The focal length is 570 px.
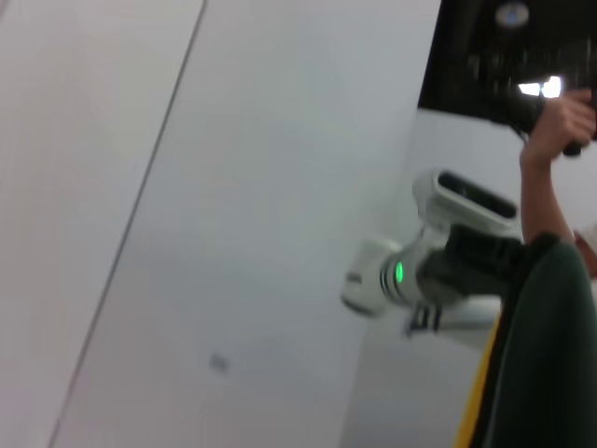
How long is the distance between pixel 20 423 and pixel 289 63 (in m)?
0.662

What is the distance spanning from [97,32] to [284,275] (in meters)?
0.419

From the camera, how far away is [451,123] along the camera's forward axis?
5.250ft

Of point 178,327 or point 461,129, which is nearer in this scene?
point 178,327

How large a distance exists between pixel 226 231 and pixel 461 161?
0.878 meters

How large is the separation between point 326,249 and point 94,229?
33.7 centimetres

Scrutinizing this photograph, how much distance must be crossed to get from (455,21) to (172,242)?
377.0 centimetres

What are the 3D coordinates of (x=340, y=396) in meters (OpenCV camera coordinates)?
(0.071, 0.248, 0.833)

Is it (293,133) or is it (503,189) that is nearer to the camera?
(293,133)

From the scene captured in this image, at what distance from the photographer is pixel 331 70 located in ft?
3.123

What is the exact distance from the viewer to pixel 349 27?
0.981 meters

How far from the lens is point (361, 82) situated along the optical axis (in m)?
0.949

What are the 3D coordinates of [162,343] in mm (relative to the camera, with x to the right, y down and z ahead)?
(-190, 171, 839)

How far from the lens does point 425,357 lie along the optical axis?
1328mm

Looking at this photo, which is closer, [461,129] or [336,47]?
[336,47]

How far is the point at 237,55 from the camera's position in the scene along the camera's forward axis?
37.13 inches

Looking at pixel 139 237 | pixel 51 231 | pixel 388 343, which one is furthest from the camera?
pixel 388 343

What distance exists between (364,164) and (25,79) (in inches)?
20.07

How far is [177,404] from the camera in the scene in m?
0.823

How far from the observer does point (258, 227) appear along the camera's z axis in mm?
878

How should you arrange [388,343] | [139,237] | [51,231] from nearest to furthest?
[51,231], [139,237], [388,343]

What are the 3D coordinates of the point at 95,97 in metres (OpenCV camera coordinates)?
(-0.242, -0.159, 0.706)

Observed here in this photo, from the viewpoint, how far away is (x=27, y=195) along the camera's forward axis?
62.7cm
